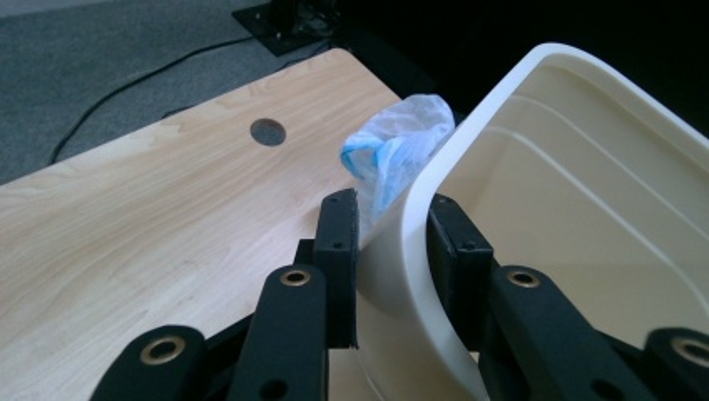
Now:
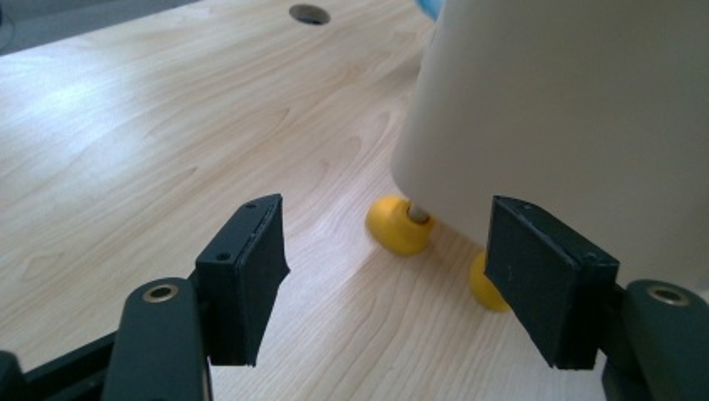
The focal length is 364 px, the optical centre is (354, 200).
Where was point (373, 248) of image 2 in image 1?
hidden
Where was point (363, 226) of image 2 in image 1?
hidden
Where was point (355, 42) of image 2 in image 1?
[301, 168]
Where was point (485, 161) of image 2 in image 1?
out of view
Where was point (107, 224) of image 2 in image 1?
[74, 365]
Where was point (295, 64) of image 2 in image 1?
[244, 195]
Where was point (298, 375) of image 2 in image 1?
out of view
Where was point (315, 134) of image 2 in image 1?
[246, 274]
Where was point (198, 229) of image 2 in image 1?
hidden
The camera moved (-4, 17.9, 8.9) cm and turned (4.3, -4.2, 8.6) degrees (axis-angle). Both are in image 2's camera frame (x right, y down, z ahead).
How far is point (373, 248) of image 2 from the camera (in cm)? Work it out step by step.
In image 1: hidden, so can't triangulate
Depth ≈ 24.6 cm
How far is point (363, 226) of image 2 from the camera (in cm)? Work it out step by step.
In image 1: hidden, so can't triangulate
Depth ≈ 25.6 cm
